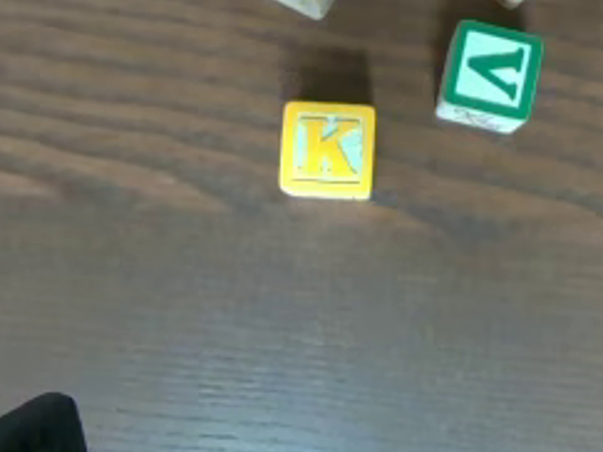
Q1. i need the depth for pixel (229, 162)
A1. 302 mm

Q2. Depth to pixel (162, 150), please.
A2. 304 mm

Q3. How much is the distance from pixel (162, 150) to pixel (177, 125)?
A3. 10 mm

Q4. Looking at this photo, what's the depth of pixel (174, 244)?
A4. 302 mm

Q5. What's the distance between pixel (45, 343) and pixel (174, 244)?
A5. 56 mm

